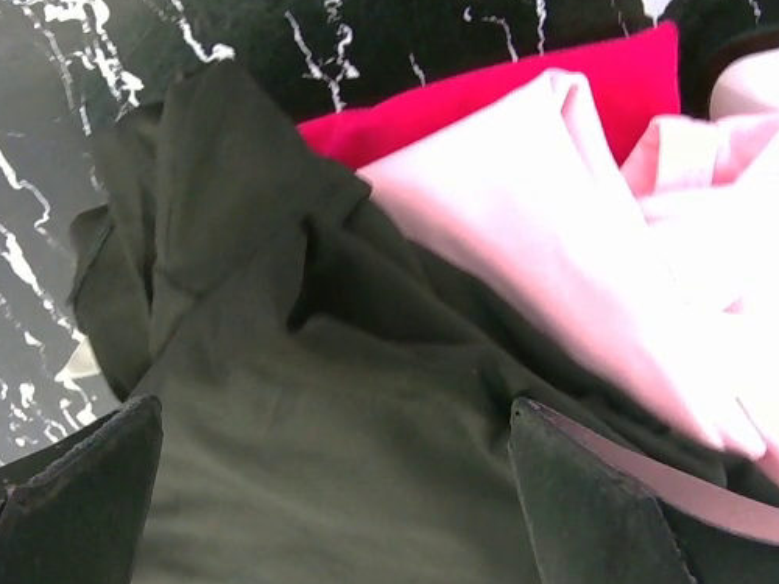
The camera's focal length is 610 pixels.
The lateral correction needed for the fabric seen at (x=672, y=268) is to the right.
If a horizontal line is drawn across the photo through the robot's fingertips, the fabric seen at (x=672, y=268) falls above it.
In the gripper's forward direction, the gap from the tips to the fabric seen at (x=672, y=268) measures 1.2 inches.
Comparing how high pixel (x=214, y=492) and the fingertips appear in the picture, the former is lower.
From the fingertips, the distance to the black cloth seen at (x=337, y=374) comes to 0.4 inches.
